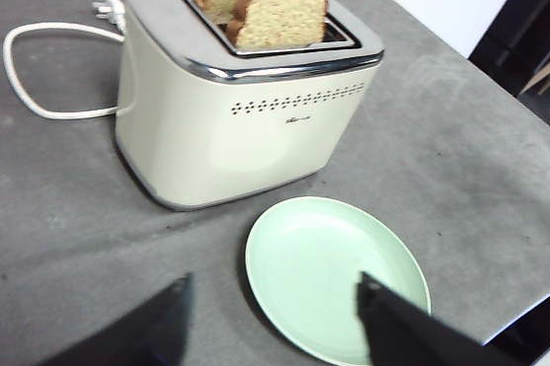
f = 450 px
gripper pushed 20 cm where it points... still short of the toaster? yes
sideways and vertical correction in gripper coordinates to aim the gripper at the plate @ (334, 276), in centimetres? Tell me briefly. Shift 6.2 cm to the right and 17.3 cm down.
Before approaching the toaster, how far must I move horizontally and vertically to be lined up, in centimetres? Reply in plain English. 3.2 cm to the left and 1.0 cm up in the gripper's frame.
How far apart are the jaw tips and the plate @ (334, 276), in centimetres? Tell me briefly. Approximately 35.0 cm.
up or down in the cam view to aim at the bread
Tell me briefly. Up, toward the bread.
